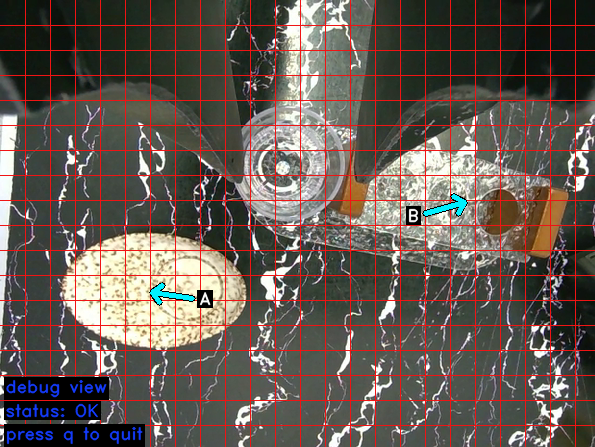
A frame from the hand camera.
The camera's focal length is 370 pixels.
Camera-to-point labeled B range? 307 mm
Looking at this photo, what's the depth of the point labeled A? 358 mm
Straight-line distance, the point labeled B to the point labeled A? 301 mm
